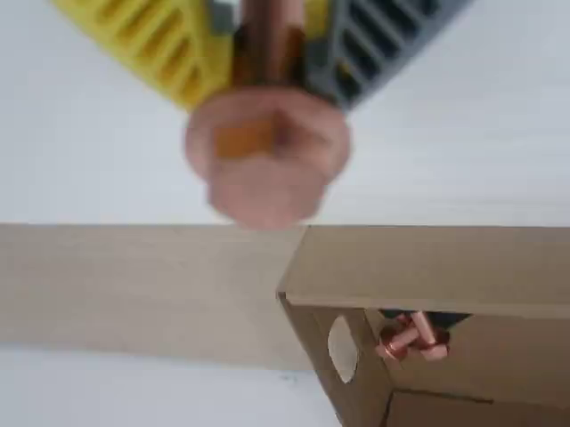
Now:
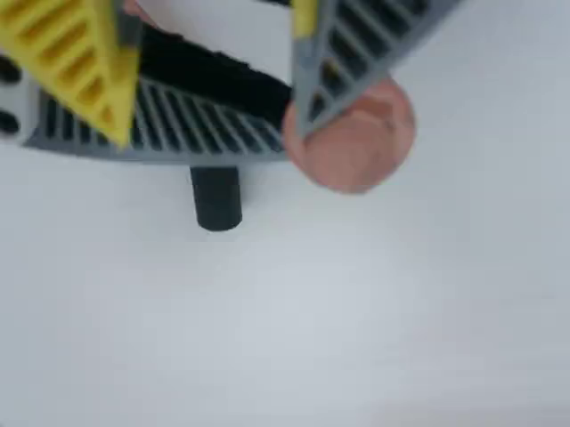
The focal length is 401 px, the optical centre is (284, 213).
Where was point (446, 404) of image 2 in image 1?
out of view
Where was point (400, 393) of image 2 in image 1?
out of view
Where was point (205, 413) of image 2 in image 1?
out of view
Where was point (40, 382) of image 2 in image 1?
out of view
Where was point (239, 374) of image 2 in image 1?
out of view
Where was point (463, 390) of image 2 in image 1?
out of view
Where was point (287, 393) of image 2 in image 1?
out of view
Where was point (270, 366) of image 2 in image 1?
out of view
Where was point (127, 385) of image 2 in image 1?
out of view
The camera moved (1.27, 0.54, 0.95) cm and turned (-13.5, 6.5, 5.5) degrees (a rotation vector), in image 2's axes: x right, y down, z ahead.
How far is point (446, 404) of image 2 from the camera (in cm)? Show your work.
Same point in image 1: out of view, so can't triangulate
Depth by eye ≈ 25.8 cm
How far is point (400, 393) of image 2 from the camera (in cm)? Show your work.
Same point in image 1: out of view, so can't triangulate
Depth by eye ≈ 26.3 cm
